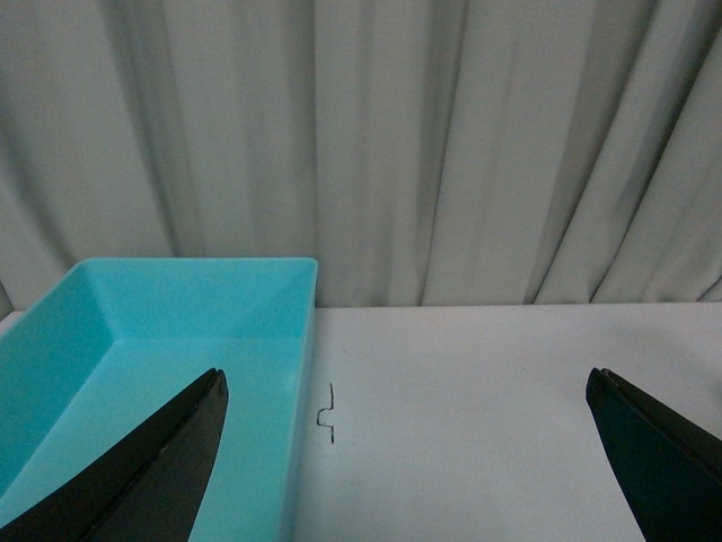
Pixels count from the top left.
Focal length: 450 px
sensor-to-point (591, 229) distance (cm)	50.5
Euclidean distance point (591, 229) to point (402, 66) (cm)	28.3
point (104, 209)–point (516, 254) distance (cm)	44.9
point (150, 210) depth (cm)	46.1
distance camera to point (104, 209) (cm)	46.2
